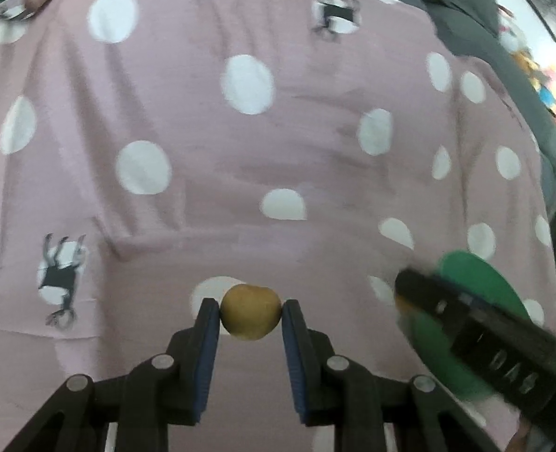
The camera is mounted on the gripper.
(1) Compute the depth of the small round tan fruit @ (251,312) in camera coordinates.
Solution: 11.4 cm, roughly.
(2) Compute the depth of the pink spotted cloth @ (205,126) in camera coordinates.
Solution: 32.4 cm, roughly.
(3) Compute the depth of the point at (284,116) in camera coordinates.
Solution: 33.9 cm, roughly.
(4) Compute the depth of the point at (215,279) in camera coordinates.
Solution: 30.0 cm, roughly.
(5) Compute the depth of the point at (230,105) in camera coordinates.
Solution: 31.7 cm, roughly.
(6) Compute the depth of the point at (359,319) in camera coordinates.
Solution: 29.2 cm, roughly.
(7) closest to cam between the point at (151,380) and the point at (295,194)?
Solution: The point at (151,380) is nearer.
